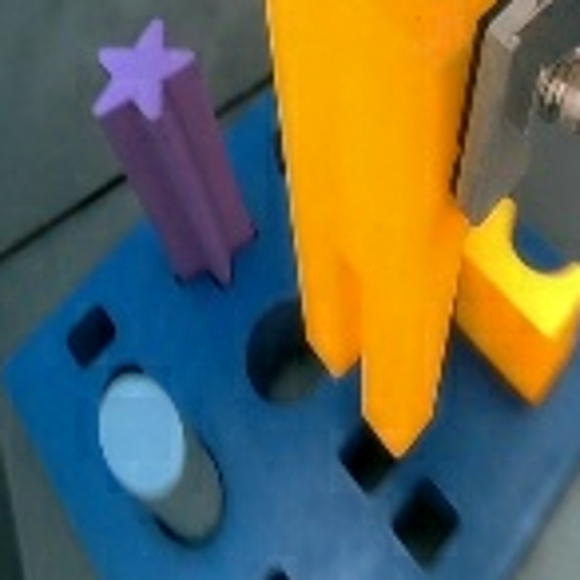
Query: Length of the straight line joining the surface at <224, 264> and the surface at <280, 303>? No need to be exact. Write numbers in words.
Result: Three centimetres.
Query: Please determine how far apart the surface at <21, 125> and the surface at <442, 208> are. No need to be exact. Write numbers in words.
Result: Thirty-five centimetres.
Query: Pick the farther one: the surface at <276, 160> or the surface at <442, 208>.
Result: The surface at <276, 160>.
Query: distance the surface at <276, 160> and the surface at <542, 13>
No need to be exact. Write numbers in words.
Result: Twenty-seven centimetres.
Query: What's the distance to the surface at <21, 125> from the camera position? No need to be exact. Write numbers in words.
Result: Forty-one centimetres.
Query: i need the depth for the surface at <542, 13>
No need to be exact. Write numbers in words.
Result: Ten centimetres.
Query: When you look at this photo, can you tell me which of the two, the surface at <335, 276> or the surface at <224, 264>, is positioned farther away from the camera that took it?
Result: The surface at <224, 264>.
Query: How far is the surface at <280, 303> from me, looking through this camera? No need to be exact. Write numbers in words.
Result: Thirty-two centimetres.
